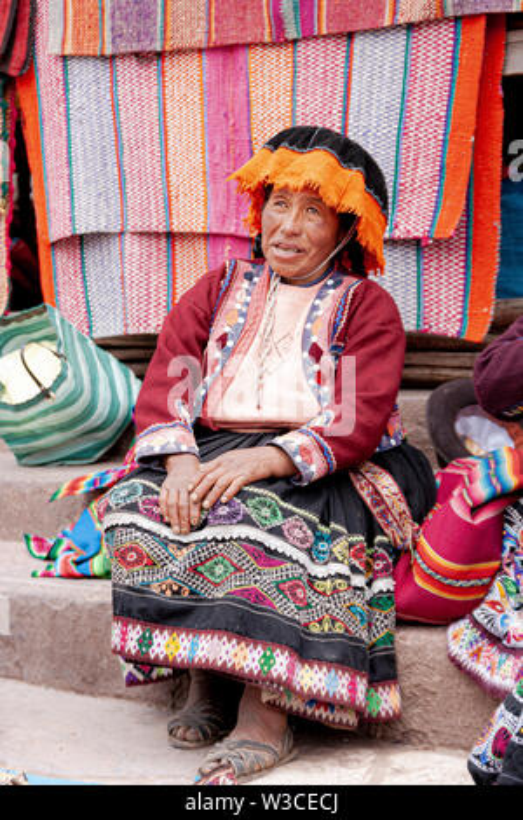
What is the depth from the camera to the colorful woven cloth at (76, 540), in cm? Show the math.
Edge pixels: (24, 537), (103, 537)
Real size across the view ~ 26.6 cm
Size in pixels = 103 - 24 = 79 px
Focal length ~ 940 px
Distance from the camera = focal length * real size / size in pixels = 940 * 26.6 / 79 = 316.5 cm
